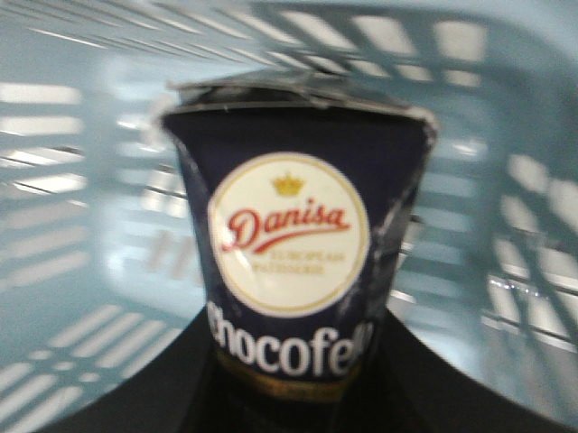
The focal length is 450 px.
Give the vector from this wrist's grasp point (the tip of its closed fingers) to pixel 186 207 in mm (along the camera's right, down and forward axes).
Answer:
(-61, -27, 151)

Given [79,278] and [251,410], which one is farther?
[79,278]

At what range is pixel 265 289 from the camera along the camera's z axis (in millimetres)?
71

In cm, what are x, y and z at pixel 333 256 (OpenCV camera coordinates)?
(0.7, 0.8, 7.0)

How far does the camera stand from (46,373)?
0.781 feet

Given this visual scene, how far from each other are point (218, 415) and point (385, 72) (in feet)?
0.48

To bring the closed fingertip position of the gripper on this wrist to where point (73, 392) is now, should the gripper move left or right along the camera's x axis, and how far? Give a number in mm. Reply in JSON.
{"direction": "left", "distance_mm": 111}

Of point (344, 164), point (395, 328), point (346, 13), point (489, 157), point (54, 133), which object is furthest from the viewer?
point (54, 133)

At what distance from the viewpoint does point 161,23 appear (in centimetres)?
17.7

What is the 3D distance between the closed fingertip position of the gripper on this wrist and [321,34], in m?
0.09

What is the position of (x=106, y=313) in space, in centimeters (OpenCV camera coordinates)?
(-11.2, 6.8, 27.7)

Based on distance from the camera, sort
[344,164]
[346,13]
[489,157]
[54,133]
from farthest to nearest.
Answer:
[54,133] → [489,157] → [346,13] → [344,164]

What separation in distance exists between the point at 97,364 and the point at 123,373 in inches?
0.66

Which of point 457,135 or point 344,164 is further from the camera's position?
point 457,135

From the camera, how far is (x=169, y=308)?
11.25 inches

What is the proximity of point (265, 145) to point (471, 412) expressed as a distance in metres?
0.05

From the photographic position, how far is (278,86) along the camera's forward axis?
71mm

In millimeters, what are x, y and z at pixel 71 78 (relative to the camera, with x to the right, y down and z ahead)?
(-121, -71, 254)

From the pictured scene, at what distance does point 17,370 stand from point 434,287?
21.8 cm

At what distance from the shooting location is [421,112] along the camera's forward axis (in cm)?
7.1

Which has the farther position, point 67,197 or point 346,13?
point 67,197

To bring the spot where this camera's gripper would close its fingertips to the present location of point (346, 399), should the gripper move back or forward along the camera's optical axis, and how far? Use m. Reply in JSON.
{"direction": "back", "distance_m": 0.040}

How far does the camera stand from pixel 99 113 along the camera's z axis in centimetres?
27.2

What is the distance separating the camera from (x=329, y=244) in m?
0.07

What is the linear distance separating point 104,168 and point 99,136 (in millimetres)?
20

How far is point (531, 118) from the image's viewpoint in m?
0.18

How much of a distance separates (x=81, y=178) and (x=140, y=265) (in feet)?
0.22
